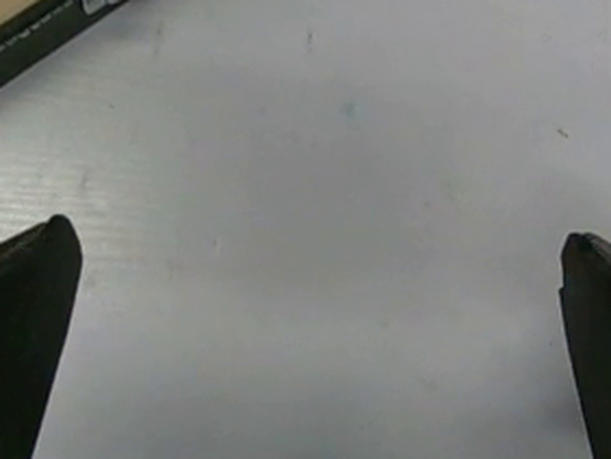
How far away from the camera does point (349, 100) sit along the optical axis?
0.368 meters

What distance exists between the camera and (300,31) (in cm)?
36.6

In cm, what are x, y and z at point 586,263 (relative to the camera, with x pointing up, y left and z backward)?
(-0.5, -4.5, -13.6)

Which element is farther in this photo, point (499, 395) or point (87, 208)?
point (499, 395)

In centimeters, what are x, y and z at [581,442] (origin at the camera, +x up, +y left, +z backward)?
(-9.4, -12.2, -37.8)

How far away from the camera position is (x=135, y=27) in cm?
35.1

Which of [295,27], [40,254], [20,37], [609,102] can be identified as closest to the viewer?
[40,254]

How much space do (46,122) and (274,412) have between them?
0.147m

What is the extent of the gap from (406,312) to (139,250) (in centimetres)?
11.4

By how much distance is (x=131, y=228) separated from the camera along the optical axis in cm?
34.4

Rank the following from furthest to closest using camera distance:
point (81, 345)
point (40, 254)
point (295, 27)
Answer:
point (295, 27) → point (81, 345) → point (40, 254)

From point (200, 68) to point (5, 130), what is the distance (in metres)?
0.081

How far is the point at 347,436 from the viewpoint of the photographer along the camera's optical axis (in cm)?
35.6

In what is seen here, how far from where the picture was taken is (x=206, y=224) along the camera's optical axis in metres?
0.351

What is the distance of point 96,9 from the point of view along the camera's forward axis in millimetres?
321

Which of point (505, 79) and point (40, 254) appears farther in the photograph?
point (505, 79)

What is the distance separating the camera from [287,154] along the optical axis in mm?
360

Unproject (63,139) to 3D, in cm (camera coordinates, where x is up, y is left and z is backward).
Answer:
(3.6, 9.6, -34.1)

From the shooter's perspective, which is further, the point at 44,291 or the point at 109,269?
the point at 109,269

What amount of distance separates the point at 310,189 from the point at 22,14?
13.4 cm

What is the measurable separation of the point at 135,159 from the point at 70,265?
200 mm

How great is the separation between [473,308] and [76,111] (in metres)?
0.187

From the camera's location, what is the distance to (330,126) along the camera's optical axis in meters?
0.365
